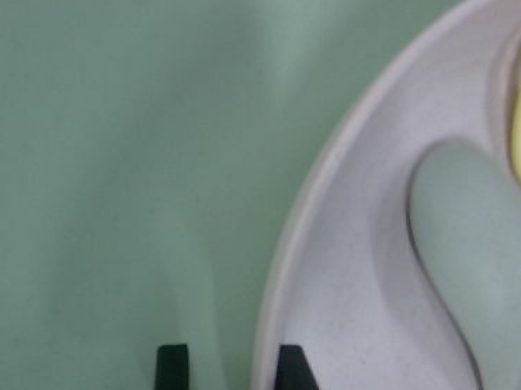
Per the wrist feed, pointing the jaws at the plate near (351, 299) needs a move up.
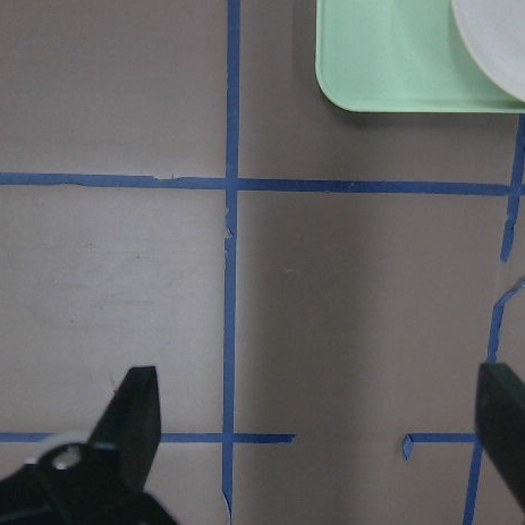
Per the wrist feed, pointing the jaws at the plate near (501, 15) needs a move up.
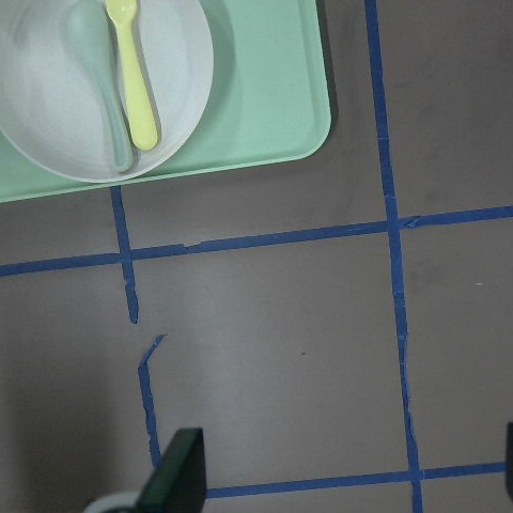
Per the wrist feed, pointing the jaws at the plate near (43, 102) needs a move up.
